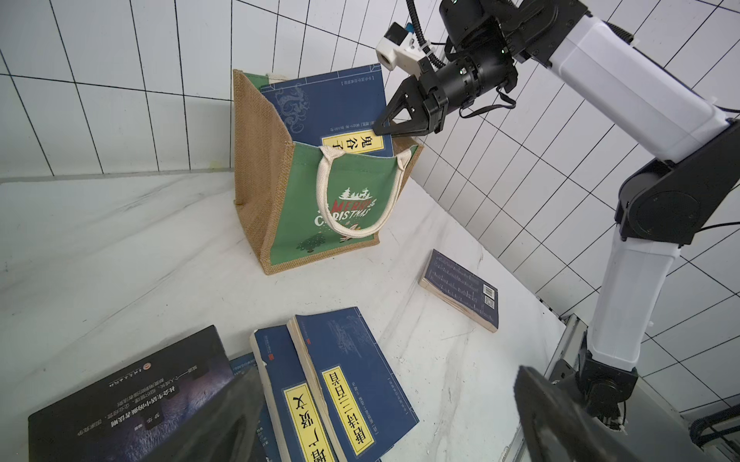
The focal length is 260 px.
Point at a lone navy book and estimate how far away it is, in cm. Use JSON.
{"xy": [461, 293], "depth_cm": 56.2}
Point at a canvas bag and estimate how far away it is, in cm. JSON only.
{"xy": [360, 180], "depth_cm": 39.7}
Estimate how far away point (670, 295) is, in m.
0.568
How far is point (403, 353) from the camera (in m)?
0.432
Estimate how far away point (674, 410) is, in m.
0.591
